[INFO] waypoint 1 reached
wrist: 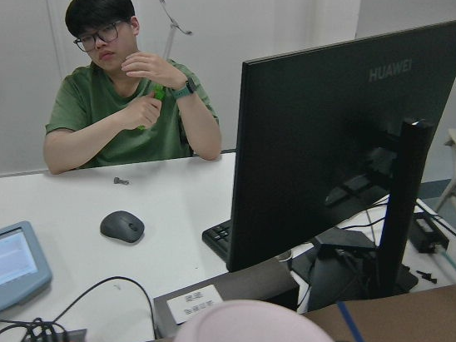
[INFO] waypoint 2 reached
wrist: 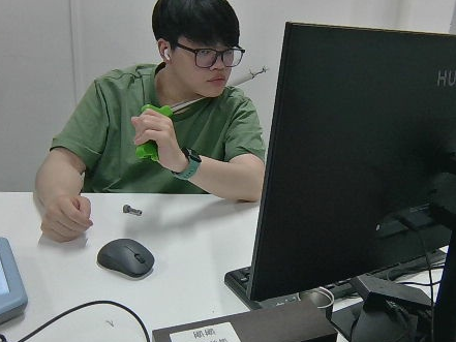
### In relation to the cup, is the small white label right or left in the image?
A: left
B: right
A

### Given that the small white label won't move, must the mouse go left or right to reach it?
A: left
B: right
B

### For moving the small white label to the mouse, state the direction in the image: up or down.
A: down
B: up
B

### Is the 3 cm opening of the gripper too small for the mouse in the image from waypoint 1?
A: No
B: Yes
B

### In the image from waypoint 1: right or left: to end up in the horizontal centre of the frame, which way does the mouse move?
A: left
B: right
B

